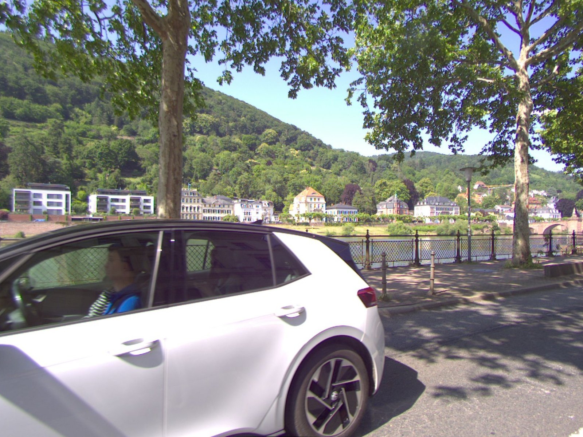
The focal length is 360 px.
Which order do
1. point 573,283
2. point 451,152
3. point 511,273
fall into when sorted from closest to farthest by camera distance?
point 573,283, point 511,273, point 451,152

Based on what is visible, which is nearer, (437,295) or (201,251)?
(201,251)

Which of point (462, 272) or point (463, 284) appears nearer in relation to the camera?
point (463, 284)

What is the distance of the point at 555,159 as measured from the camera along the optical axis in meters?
27.5

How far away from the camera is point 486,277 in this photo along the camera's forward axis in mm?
9963

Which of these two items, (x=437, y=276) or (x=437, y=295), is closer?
(x=437, y=295)

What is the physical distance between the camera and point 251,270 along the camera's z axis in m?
3.37

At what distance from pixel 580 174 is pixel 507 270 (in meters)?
20.4

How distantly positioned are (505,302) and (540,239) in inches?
555

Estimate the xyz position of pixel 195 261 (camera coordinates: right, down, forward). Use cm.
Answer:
(-67, 29, 244)

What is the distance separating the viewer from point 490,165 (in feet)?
62.9

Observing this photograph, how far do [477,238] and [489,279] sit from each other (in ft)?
22.9

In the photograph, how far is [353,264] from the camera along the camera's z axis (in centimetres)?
282

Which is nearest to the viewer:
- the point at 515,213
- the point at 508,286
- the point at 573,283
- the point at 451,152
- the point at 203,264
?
the point at 203,264

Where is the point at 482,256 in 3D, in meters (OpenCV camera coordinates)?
(8.75, 1.66, 16.78)

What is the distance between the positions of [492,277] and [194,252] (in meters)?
9.73

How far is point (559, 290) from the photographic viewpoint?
837cm

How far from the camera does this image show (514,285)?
338 inches

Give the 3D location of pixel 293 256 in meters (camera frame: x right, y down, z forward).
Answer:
(0.01, 0.33, 3.20)

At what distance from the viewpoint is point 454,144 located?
696 inches

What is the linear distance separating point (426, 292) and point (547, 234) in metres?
15.3

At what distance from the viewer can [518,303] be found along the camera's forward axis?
278 inches

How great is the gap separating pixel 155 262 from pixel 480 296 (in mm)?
7026
